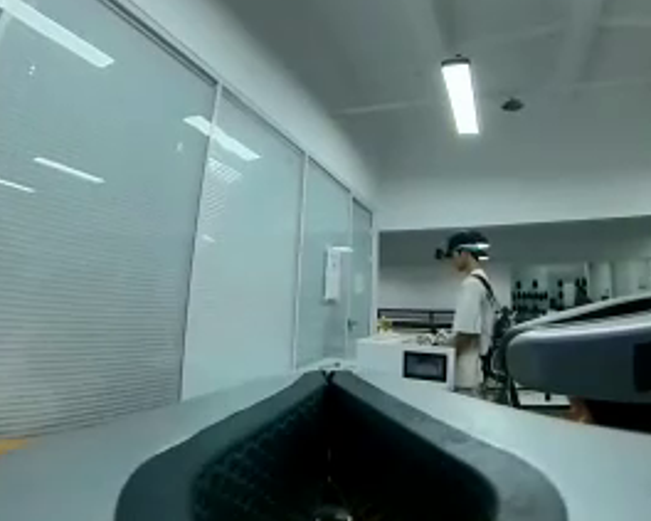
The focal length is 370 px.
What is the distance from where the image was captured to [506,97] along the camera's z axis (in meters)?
3.620

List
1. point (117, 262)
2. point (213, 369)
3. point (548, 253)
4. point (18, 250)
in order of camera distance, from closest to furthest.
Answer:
point (18, 250) < point (117, 262) < point (213, 369) < point (548, 253)

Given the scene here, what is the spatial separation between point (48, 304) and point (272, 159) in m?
1.710

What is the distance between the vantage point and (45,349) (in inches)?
45.48

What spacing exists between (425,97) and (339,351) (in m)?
2.740

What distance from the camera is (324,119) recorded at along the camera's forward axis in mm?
3252

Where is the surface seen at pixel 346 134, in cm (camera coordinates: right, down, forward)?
(22.2, -131.0, 371.6)

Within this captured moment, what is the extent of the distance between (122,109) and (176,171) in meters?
0.407

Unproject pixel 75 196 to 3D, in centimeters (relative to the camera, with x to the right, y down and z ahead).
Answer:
(-94.4, -21.4, 123.1)

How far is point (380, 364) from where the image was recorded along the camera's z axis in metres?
2.451

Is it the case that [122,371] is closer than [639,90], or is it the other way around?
[122,371]

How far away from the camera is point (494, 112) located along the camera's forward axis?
391.9 cm

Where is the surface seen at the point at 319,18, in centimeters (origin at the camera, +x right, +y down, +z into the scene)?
(-5.1, -200.2, 267.9)

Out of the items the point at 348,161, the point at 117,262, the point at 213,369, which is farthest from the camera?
the point at 348,161

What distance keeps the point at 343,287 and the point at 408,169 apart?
2.226 m

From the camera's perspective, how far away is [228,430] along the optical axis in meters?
0.079

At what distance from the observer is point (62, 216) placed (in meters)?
1.194

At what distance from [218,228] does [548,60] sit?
3442 millimetres

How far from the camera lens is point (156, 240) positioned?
162.1cm

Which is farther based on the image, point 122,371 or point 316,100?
point 316,100

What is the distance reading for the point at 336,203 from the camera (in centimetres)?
345.7

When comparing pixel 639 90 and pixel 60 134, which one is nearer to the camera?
pixel 60 134

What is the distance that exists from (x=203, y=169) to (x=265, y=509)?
1980mm
